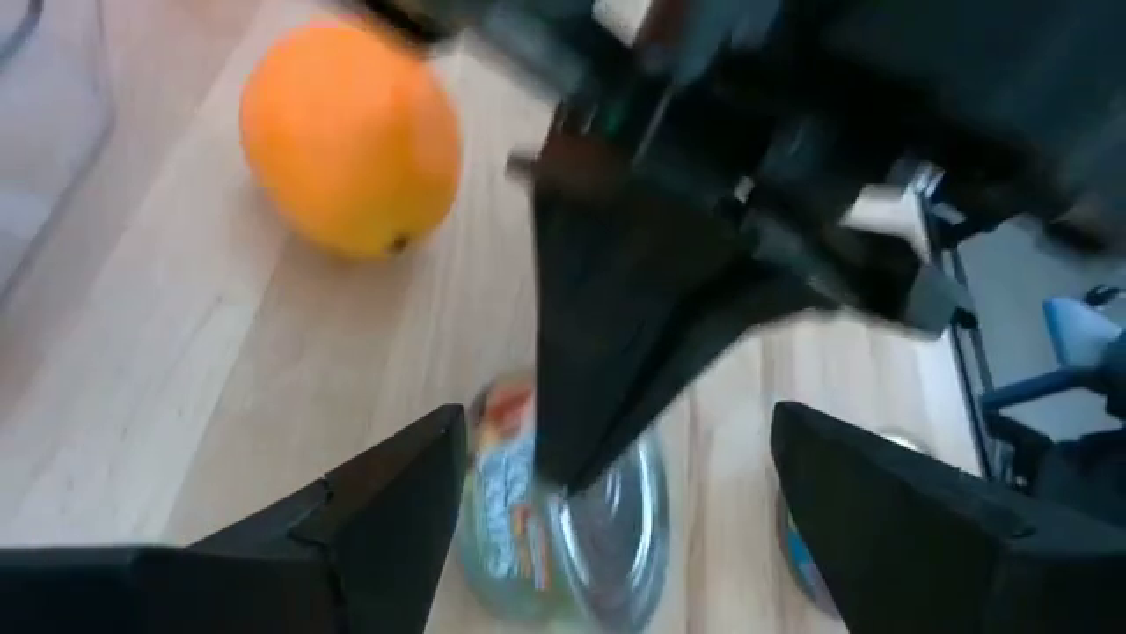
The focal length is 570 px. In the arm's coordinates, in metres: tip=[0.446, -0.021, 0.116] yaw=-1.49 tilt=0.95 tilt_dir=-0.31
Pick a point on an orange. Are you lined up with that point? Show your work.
Orange: at (345, 113)
Going straight down, the gripper lands at: (487, 495)
Error right in the picture ≈ -0.062 m
Error up in the picture ≈ 0.099 m
Picture right, in the arm's axes = (cos(yaw), sin(yaw)) = (cos(-1.49), sin(-1.49)) = (0.081, -0.997)
Picture up, in the arm's axes = (-sin(yaw), cos(yaw)) = (0.997, 0.081)
Move = error right × picture right + error up × picture up = -0.062 × (0.081, -0.997) + 0.099 × (0.997, 0.081) = (0.094, 0.070) m
Goal = tip + move = (0.446, -0.021) + (0.094, 0.070) = (0.540, 0.049) m
Distance to move = √(0.094² + 0.070²) = 0.117 m
Lined up (within 0.02 m)? 0.117 ≥ 0.02, so no
